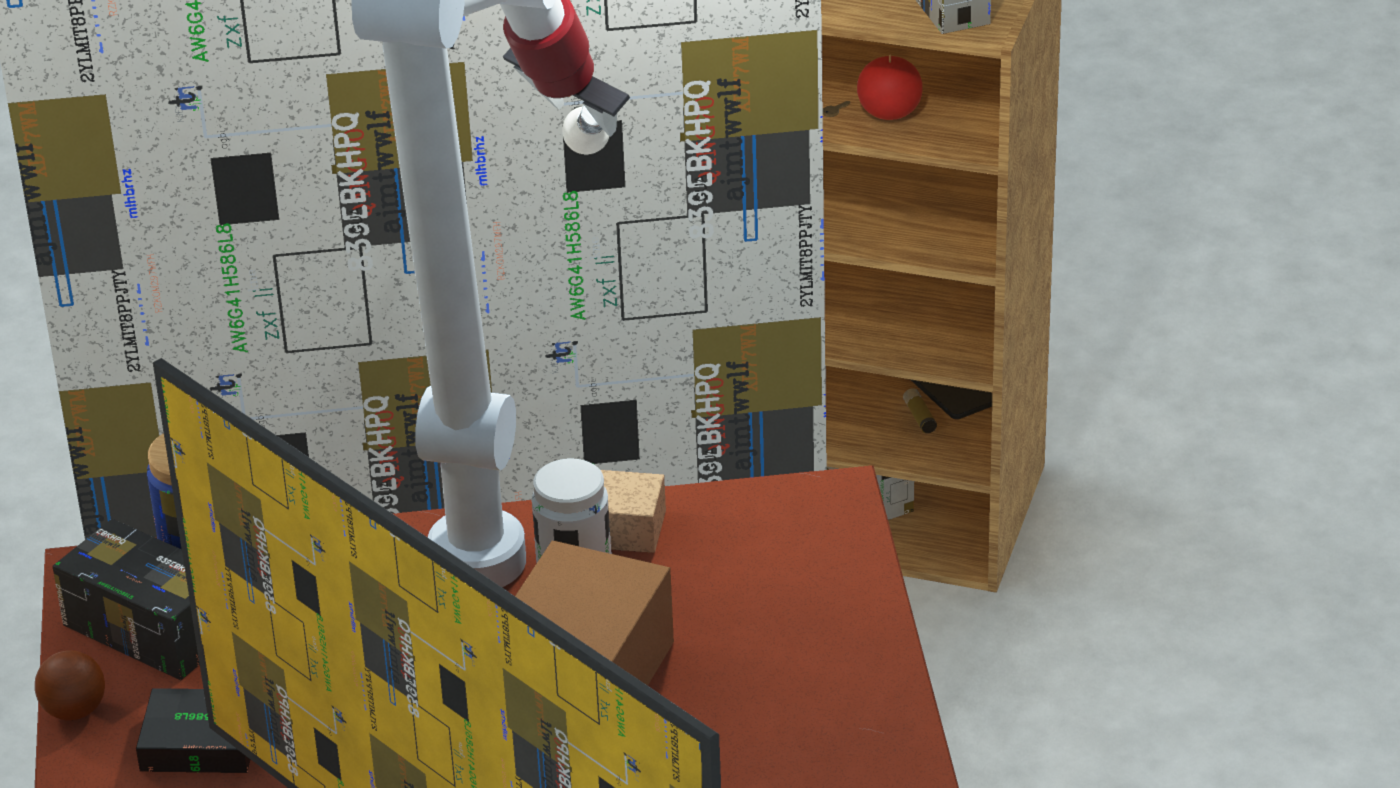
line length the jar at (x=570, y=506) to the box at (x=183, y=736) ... 0.37 m
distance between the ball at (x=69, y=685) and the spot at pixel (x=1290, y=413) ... 2.25 m
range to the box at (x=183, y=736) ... 2.78 m
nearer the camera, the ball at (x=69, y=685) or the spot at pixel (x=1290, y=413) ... the ball at (x=69, y=685)
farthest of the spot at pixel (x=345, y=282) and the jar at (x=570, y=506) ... the spot at pixel (x=345, y=282)
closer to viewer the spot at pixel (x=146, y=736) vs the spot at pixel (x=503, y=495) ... the spot at pixel (x=146, y=736)
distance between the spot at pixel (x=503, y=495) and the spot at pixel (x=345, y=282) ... 0.31 m
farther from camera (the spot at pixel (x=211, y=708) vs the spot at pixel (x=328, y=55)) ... the spot at pixel (x=328, y=55)
